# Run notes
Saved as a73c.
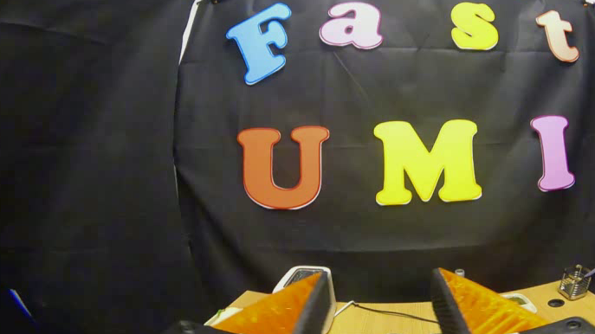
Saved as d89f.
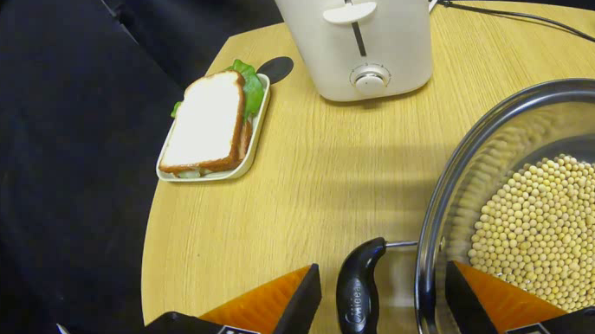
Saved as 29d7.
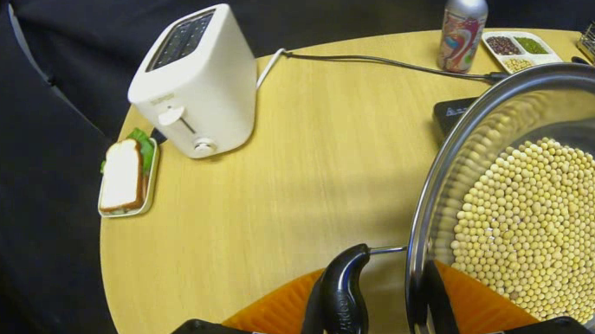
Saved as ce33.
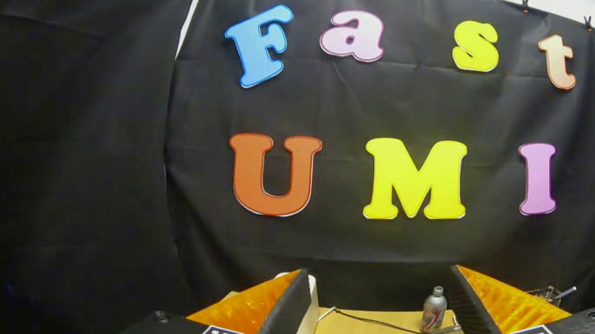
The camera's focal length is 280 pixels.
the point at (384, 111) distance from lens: 24.9 inches
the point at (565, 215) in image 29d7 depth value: 5.1 inches
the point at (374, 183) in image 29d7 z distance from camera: 8.4 inches
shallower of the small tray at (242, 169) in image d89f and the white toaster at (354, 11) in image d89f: the white toaster
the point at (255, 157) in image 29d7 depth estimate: 10.2 inches
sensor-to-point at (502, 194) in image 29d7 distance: 6.0 inches
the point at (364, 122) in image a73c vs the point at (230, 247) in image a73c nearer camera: the point at (364, 122) in image a73c
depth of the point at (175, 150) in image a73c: 39.5 inches
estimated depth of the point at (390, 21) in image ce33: 24.0 inches
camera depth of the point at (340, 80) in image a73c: 32.9 inches
